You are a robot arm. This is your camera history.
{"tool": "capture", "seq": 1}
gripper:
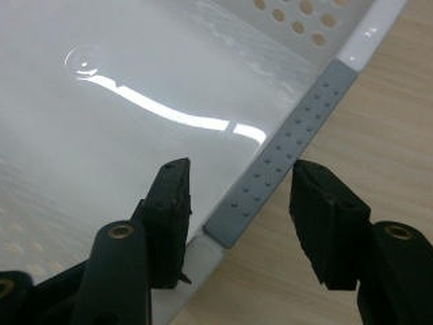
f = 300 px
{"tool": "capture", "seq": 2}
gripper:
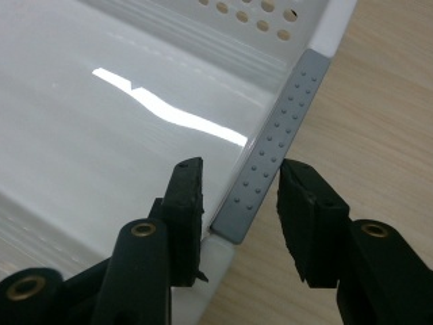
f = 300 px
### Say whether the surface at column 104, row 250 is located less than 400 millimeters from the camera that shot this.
yes

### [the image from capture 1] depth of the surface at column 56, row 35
209 millimeters

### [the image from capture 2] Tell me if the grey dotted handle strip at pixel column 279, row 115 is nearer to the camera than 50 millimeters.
no

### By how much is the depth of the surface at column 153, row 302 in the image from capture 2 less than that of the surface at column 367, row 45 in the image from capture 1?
53 millimeters

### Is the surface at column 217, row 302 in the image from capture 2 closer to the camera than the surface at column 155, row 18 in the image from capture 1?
yes

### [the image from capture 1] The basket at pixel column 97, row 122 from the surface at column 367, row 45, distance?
158 millimeters

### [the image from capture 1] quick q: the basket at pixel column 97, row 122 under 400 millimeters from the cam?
yes

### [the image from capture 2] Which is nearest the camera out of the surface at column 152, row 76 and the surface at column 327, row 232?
the surface at column 327, row 232

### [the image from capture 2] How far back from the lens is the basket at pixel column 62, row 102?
198 millimeters

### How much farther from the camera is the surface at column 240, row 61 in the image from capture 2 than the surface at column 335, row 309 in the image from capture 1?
50 millimeters

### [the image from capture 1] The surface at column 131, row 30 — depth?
211 millimeters

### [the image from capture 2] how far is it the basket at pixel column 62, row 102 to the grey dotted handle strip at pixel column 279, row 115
163 millimeters

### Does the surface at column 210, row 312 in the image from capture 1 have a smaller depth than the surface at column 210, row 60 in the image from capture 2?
yes

